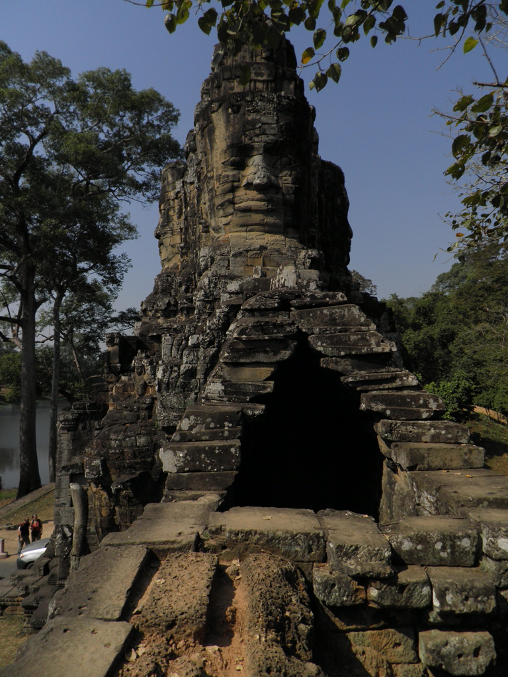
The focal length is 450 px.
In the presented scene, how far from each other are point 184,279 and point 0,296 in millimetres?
14901

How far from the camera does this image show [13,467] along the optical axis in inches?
1088

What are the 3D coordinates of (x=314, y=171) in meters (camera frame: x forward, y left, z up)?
(8.41, -1.14, 3.14)

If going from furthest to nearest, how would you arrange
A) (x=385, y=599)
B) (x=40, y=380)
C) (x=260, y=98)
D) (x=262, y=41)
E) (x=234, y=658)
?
(x=40, y=380), (x=260, y=98), (x=262, y=41), (x=385, y=599), (x=234, y=658)

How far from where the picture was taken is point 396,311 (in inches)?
1160

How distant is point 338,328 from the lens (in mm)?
4996

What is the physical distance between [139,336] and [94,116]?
43.5 ft

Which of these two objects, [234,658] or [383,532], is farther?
[383,532]

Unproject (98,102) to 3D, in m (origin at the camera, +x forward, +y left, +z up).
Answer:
(17.97, 6.26, 9.51)

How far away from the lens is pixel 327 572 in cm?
258

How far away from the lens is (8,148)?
1619 centimetres

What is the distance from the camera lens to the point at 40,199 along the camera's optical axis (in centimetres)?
1565

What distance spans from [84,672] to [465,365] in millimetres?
22753

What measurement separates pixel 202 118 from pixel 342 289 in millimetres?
4133

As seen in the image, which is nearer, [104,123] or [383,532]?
[383,532]

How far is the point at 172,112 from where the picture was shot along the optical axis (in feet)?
64.2

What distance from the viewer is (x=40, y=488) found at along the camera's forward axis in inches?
682

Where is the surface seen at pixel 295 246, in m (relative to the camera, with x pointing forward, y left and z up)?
(7.27, -0.67, 1.50)

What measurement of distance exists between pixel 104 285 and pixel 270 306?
1606 centimetres

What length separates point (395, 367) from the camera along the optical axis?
470 centimetres

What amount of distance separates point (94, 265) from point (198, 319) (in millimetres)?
13182

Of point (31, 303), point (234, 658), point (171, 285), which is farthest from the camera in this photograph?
point (31, 303)
